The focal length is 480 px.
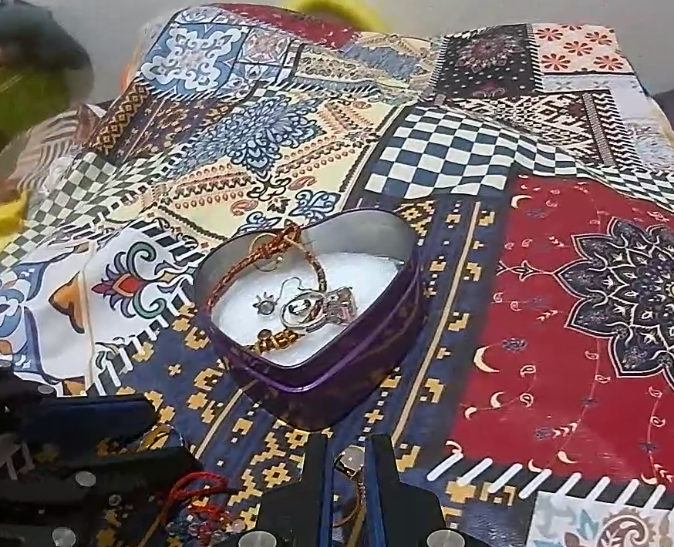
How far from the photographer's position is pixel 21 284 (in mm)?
230

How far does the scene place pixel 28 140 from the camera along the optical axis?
1.007 m

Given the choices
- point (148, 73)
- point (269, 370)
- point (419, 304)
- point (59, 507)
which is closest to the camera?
point (59, 507)

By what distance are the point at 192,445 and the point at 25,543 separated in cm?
9.0

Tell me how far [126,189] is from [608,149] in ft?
1.394

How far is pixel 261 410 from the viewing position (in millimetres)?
185

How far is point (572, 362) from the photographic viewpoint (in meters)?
0.166

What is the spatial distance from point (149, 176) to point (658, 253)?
362 millimetres

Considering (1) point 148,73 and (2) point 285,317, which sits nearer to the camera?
(2) point 285,317

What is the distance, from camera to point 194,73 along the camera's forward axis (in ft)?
1.897

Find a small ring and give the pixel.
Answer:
(349, 488)

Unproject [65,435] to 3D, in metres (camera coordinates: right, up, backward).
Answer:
(-0.104, -0.059, -0.153)

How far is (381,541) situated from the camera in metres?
0.075

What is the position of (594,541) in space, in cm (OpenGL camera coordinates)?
(7.6, -7.6, -10.8)

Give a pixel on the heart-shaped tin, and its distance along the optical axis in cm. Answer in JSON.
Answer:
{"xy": [355, 356], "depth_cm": 16.6}

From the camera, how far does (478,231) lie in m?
0.241

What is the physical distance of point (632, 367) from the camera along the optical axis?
0.156 m

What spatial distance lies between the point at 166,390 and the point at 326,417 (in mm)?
80

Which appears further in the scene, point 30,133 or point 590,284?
point 30,133
